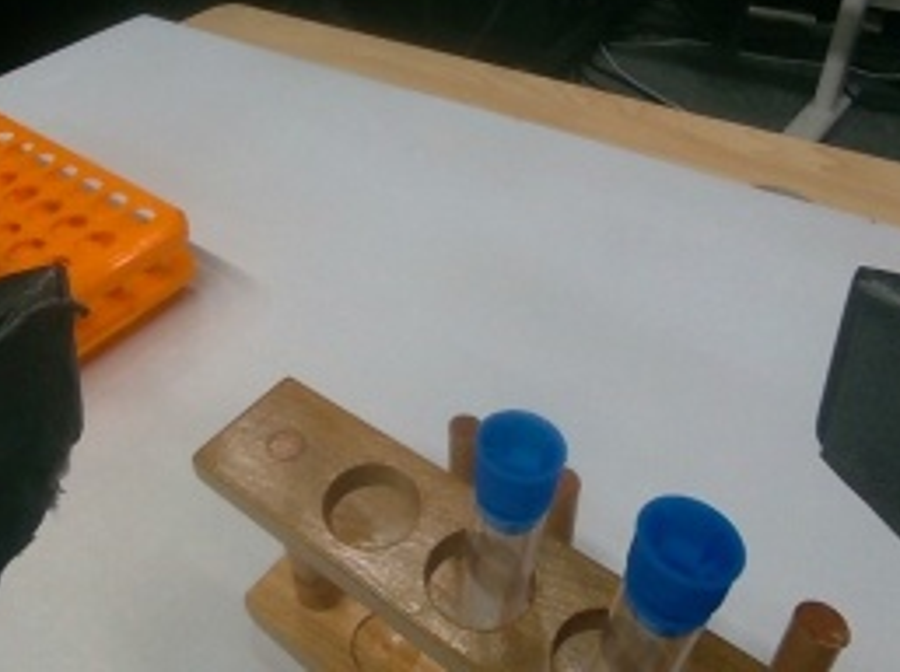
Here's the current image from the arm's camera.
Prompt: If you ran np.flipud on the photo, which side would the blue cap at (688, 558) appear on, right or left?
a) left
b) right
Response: b)

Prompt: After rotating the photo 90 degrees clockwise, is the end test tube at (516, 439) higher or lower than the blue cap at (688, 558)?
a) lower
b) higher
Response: b)

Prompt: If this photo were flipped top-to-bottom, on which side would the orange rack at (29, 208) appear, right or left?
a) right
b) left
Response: b)

